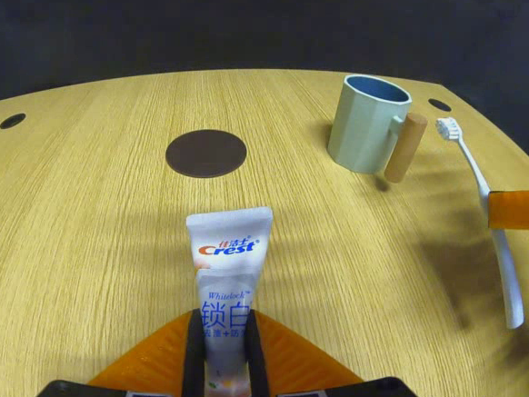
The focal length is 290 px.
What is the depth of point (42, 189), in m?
0.293
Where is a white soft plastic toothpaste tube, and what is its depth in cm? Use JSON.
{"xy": [229, 233], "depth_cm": 12.6}
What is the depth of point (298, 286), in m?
0.213
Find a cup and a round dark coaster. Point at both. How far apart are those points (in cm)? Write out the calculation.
Cup: at (374, 137), depth ≈ 28.0 cm
Round dark coaster: at (205, 151), depth ≈ 34.3 cm
Gap in the image plane ≈ 18.7 cm
Depth gap = 34.3 - 28.0 = 6.3 cm
Distance = sqrt(gap in the image plane^2 + depth gap^2) = sqrt(18.7^2 + 6.3^2) = 19.7 cm
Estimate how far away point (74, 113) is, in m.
0.435
